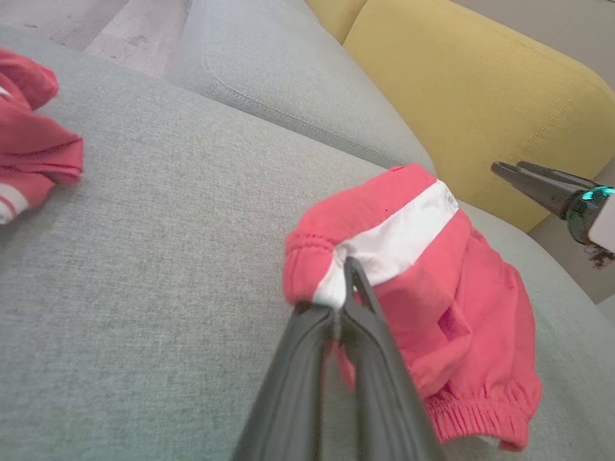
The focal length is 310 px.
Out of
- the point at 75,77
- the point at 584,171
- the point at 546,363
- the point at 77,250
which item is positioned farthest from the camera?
the point at 584,171

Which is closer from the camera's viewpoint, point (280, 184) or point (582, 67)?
point (280, 184)

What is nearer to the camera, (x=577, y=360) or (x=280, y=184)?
(x=280, y=184)

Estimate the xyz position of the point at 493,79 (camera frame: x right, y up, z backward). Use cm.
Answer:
(43.4, 35.5, -69.6)

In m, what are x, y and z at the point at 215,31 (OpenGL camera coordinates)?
(-0.169, 0.370, -0.606)

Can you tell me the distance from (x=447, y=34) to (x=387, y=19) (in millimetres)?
371

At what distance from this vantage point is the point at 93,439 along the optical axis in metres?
0.10

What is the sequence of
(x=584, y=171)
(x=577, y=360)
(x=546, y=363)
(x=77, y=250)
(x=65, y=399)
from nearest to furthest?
(x=65, y=399) → (x=77, y=250) → (x=546, y=363) → (x=577, y=360) → (x=584, y=171)

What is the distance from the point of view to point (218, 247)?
7.16 inches

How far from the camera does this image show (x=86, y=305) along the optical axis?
130 millimetres

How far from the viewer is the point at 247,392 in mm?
135

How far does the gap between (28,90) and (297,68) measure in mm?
528

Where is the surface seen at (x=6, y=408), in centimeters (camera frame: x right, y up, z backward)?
(-9.6, -5.6, -9.9)

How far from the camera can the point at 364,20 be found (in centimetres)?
128.8

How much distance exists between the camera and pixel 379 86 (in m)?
1.08

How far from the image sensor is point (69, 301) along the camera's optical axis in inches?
5.04

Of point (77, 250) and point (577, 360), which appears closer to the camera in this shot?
point (77, 250)

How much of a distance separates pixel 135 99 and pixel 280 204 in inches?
5.40

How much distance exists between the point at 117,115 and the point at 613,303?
123.0 cm

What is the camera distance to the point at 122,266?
148 millimetres

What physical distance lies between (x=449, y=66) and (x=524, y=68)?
0.21 metres

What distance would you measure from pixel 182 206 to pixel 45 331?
3.63 inches

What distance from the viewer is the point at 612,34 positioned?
2.439 feet
